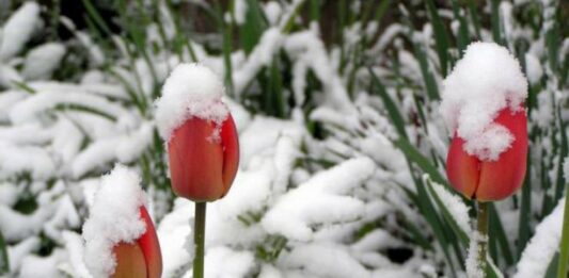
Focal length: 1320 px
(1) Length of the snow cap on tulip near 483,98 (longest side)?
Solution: 2.0 inches
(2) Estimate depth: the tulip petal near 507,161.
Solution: 23.0 inches
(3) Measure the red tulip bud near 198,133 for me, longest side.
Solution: 2.5 inches
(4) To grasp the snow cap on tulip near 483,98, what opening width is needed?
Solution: 1.4 inches
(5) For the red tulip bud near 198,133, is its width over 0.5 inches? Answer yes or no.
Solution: yes
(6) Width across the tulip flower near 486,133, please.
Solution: 1.3 inches
